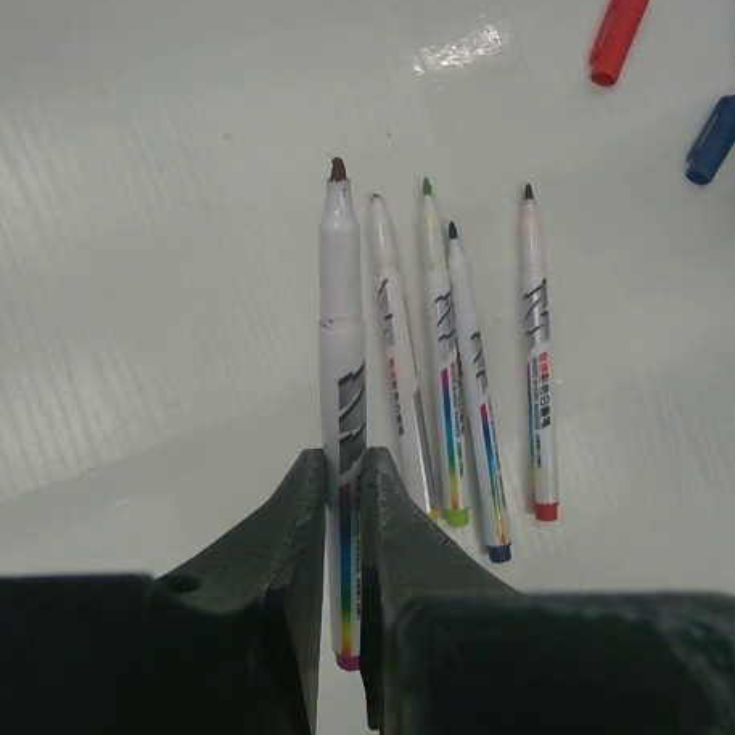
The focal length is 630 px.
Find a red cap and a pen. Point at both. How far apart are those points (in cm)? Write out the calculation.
Red cap: at (624, 10), depth ≈ 25.1 cm
Pen: at (472, 344), depth ≈ 24.2 cm
Gap across the image ≈ 15.0 cm
Depth gap = 25.1 − 24.2 = 0.9 cm
Distance = √(gap across the image² + depth gap²) = √(15.0² + 0.9²) = 15.0 cm
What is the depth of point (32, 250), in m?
0.217
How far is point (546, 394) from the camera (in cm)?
24.9
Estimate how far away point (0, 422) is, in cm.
21.6
